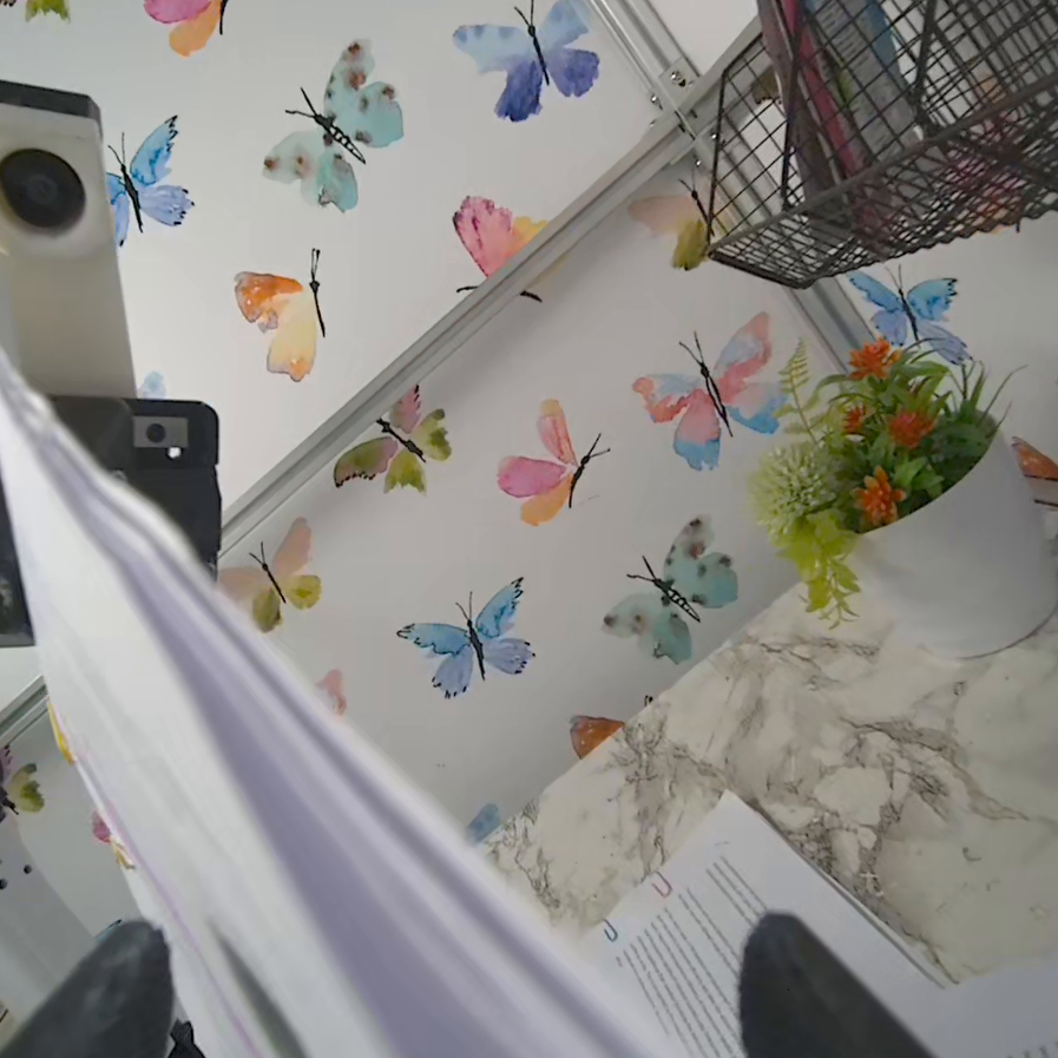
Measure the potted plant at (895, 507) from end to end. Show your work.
True size ≈ 18.7 cm
Edge pixels: (848, 369), (945, 654)
Size in pixels = √((945 - 848)² + (654 - 369)²) = 301 px
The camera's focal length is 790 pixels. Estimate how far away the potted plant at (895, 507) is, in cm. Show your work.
Distance from the camera = focal length · true size / size in pixels = 790 · 18.7 / 301 = 49.1 cm
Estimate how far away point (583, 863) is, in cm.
64.2
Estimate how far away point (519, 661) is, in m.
0.84
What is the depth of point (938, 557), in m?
0.48
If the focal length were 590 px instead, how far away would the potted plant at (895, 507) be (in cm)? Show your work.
Distance from the camera = focal length · true size / size in pixels = 590 · 18.7 / 301 = 36.7 cm
